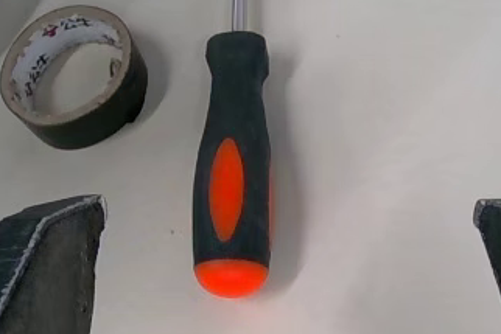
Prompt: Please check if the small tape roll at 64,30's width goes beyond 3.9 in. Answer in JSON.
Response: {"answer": false}

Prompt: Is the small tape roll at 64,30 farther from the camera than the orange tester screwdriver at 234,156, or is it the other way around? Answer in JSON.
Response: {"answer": "small tape roll"}

